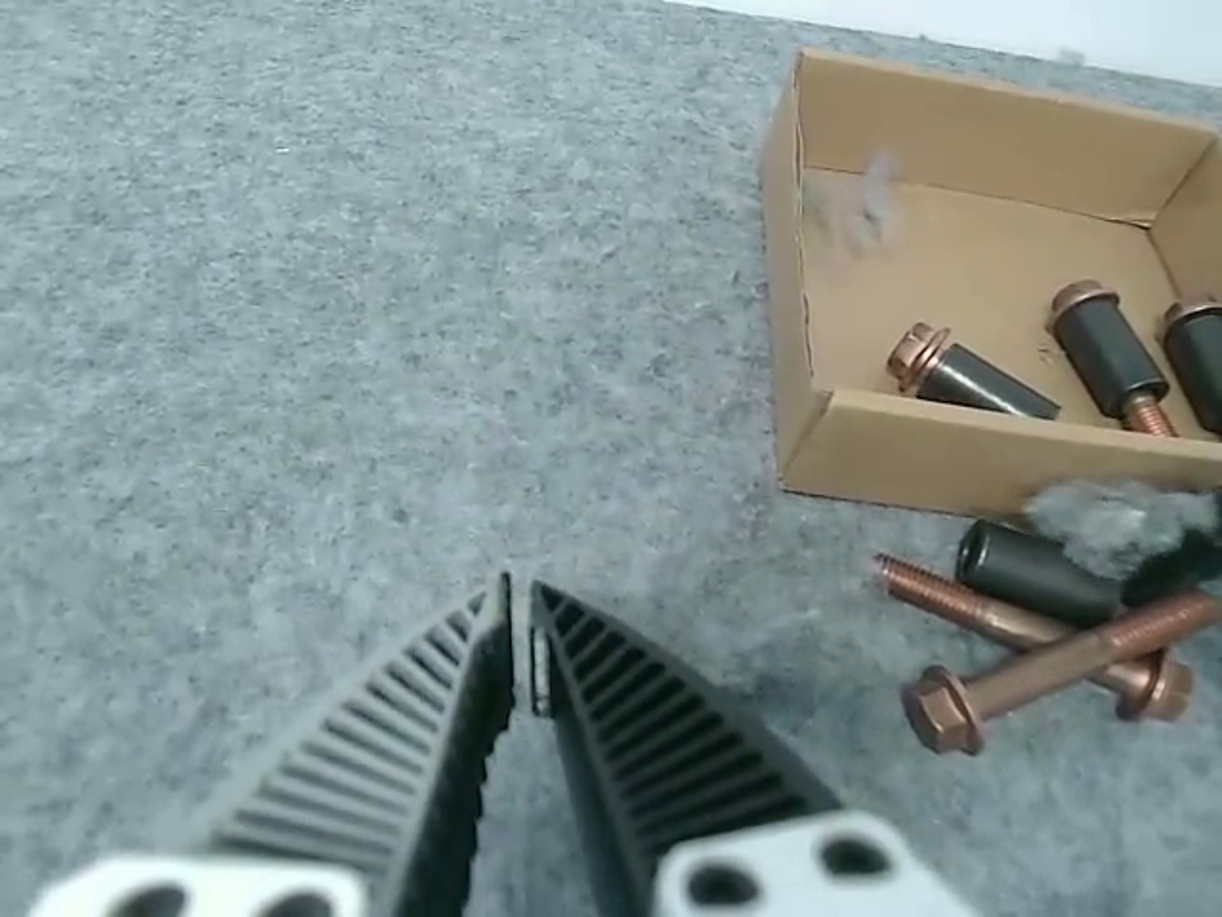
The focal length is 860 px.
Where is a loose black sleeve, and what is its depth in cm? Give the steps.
Location: (1041, 568)
Edge pixels: (1029, 608), (1052, 543)
Apparent size = √((1052 − 1029)² + (608 − 543)²) = 69 px
True size ≈ 1.6 cm
Distance from the camera = focal length × true size ÷ apparent size = 860 × 1.6 ÷ 69 = 19.9 cm
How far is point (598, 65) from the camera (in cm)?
29.9
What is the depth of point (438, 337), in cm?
22.8
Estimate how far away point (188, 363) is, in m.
0.22
